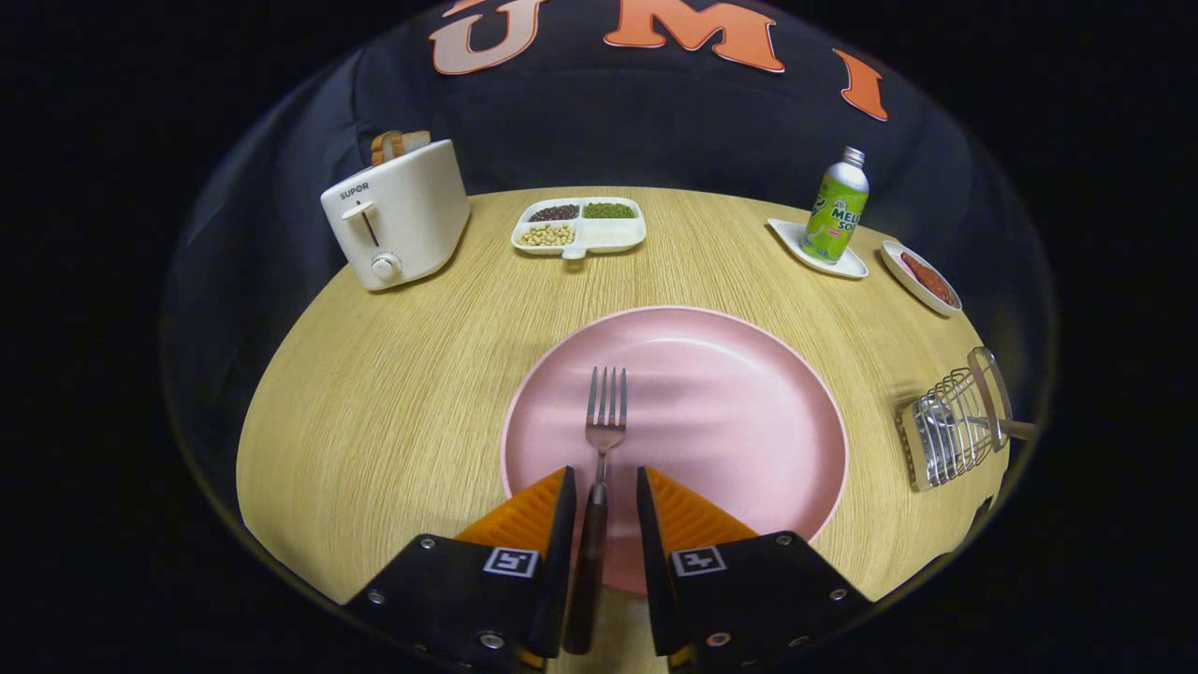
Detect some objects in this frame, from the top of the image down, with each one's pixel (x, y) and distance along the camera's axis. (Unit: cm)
- white toaster: [399, 220], 22.1 cm
- white divided tray: [596, 236], 32.0 cm
- small white plate: [850, 265], 31.6 cm
- pink plate: [718, 404], 19.0 cm
- fork with dark handle: [605, 430], 17.7 cm

